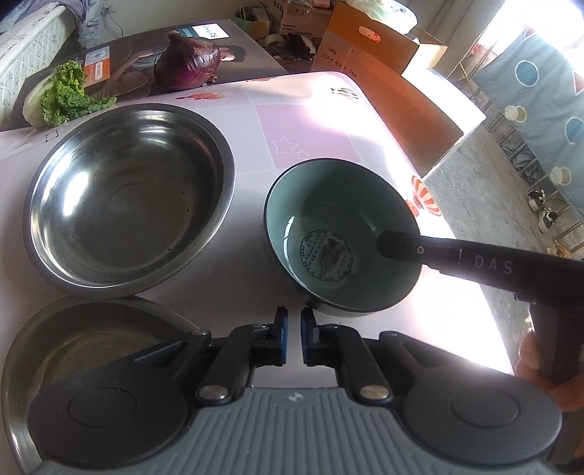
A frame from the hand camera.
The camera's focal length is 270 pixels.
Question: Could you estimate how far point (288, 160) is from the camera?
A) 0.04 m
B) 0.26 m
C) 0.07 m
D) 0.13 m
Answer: B)

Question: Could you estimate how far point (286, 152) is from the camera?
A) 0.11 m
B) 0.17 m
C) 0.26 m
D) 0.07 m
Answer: C)

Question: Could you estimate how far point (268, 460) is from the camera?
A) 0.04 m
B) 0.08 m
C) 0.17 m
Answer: A)

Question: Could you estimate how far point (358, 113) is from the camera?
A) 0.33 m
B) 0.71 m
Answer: A)

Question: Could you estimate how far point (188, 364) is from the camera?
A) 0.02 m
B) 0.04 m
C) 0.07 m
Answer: C)

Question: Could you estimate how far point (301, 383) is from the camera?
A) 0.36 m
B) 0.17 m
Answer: B)

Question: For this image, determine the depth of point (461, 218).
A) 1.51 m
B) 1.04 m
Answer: B)

